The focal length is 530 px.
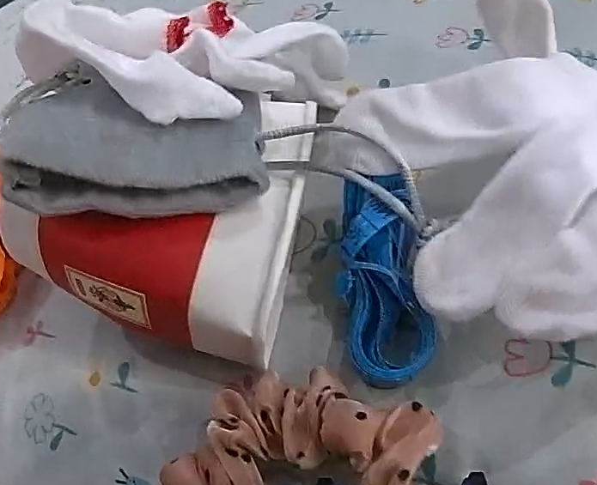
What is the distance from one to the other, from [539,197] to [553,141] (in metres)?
0.016

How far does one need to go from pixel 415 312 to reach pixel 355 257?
21mm

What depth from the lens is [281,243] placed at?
0.428ft

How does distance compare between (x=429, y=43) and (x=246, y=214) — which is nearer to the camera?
(x=246, y=214)

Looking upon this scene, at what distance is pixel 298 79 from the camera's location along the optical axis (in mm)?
168

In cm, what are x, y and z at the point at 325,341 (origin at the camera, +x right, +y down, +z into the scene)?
(0.7, 2.6, 14.2)

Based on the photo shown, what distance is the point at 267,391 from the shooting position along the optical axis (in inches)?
4.98

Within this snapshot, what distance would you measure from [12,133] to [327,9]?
0.168 meters

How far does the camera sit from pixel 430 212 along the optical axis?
5.45 inches

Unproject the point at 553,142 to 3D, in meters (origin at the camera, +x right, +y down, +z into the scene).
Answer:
(0.059, -0.026, 0.116)

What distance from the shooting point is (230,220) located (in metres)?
0.132

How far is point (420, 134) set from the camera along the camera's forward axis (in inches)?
5.19

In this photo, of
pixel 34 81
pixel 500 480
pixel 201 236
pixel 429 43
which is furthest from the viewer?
pixel 429 43

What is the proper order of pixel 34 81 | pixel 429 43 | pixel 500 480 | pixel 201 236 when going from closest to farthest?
pixel 500 480
pixel 201 236
pixel 34 81
pixel 429 43

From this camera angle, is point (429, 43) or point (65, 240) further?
point (429, 43)

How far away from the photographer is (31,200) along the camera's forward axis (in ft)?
0.384

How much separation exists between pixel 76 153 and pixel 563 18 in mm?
193

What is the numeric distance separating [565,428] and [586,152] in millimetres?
67

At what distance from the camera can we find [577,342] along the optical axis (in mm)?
121

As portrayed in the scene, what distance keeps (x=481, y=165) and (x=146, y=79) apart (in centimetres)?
8.7

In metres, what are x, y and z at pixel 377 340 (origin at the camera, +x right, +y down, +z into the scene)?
(0.019, 0.024, 0.129)

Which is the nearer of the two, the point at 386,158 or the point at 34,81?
the point at 386,158

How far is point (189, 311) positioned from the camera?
0.128 metres
